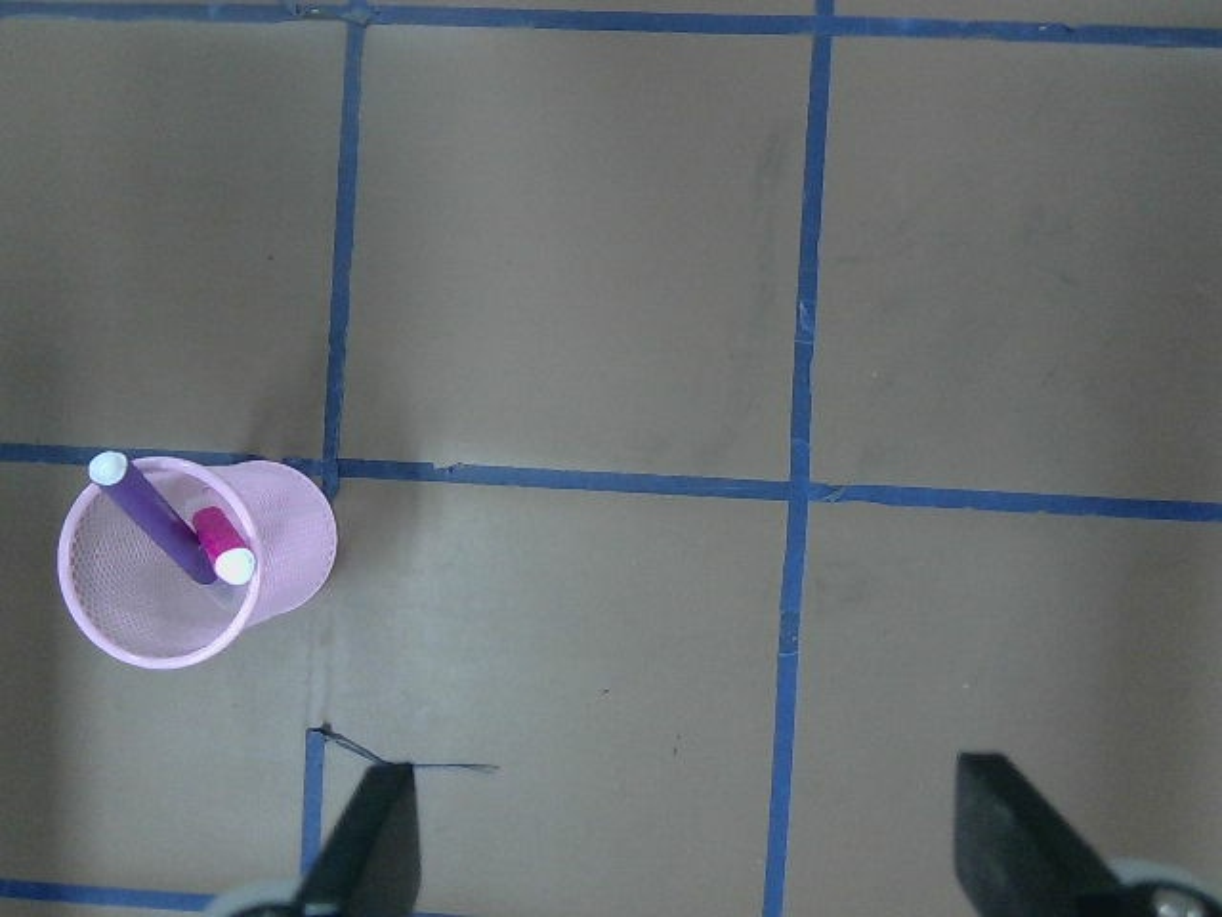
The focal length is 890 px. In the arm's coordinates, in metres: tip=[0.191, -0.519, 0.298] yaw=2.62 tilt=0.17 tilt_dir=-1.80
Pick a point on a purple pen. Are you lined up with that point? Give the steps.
Purple pen: at (111, 472)
Going straight down, the gripper lands at: (670, 598)
Gap right in the image ~ -0.196 m
Gap up in the image ~ 0.064 m
Image right, in the arm's axes = (cos(yaw), sin(yaw)) = (cos(2.62), sin(2.62)) = (-0.867, 0.498)
Image up, in the arm's axes = (-sin(yaw), cos(yaw)) = (-0.498, -0.867)
Move = gap right * image right + gap up * image up = -0.196 * (-0.867, 0.498) + 0.064 * (-0.498, -0.867) = (0.138, -0.153) m
New position = tip + move = (0.191, -0.519) + (0.138, -0.153) = (0.329, -0.672) m
Distance to move = sqrt(0.138**2 + (-0.153)**2) = 0.206 m
Lined up (within 0.02 m)? 0.206 >= 0.02, so no
